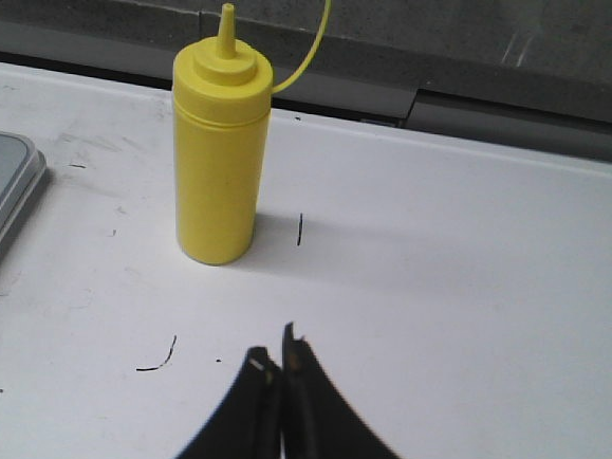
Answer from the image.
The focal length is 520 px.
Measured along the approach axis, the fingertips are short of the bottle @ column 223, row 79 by 21 cm.
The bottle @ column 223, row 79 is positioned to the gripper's left.
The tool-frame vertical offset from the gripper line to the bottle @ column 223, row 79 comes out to 5 cm up.
